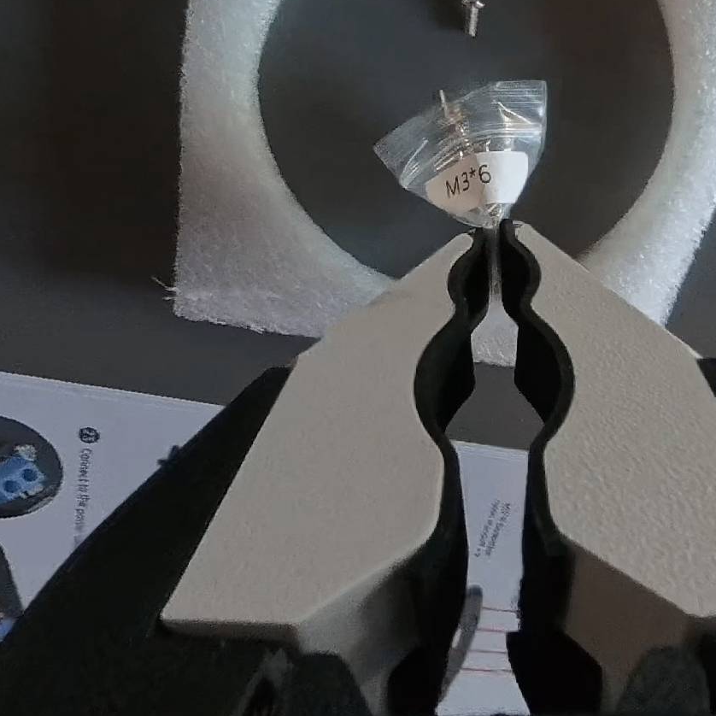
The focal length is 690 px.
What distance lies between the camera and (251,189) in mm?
151

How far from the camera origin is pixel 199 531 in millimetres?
80

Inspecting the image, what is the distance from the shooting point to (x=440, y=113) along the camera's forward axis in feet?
0.436

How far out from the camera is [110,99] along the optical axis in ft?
0.508

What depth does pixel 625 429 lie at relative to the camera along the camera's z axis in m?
0.081

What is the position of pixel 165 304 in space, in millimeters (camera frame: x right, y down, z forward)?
(-44, -15, 182)

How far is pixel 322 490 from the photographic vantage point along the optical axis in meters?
0.082

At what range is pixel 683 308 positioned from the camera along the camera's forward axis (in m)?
0.175

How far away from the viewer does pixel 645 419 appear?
82 mm

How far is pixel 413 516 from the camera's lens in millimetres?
77

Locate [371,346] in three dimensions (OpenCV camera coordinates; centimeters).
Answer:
(0.3, -0.2, 10.1)
